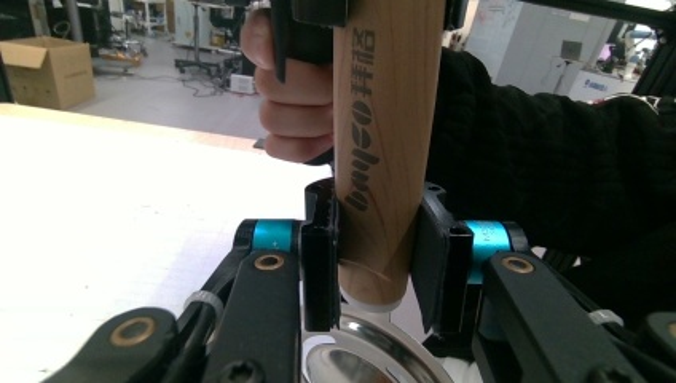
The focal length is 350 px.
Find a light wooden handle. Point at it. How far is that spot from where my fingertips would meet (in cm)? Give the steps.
Where the fingertips would meet: at (369, 210), depth ≈ 11.2 cm
Light wooden handle: at (381, 150), depth ≈ 8.2 cm
Ahead = object depth - fingertip depth = 8.2 - 11.2 = -3.0 cm
Right of the fingertips ≈ 0.0 cm
Down from the fingertips ≈ -1.6 cm
Straight-line distance = sqrt(ahead^2 + right^2 + down^2) = sqrt((-3.0)^2 + 0.0^2 + (-1.6)^2) = 3.4 cm
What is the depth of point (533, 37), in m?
3.590
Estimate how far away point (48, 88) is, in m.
2.007
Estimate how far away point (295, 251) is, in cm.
8.1
